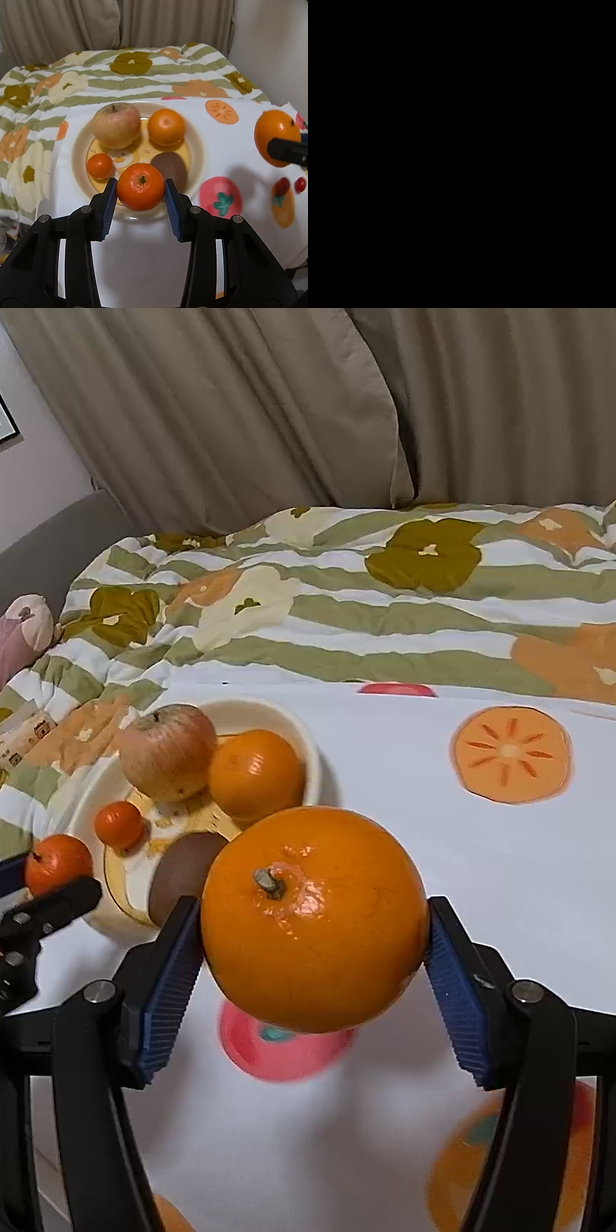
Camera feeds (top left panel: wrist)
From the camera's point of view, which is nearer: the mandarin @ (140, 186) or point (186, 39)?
mandarin @ (140, 186)
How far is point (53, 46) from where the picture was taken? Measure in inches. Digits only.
30.7
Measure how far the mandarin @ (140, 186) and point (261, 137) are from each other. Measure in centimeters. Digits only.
11.6
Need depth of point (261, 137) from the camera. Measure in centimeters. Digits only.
10.9
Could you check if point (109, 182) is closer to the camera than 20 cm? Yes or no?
Yes.
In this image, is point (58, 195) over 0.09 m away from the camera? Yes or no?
Yes.
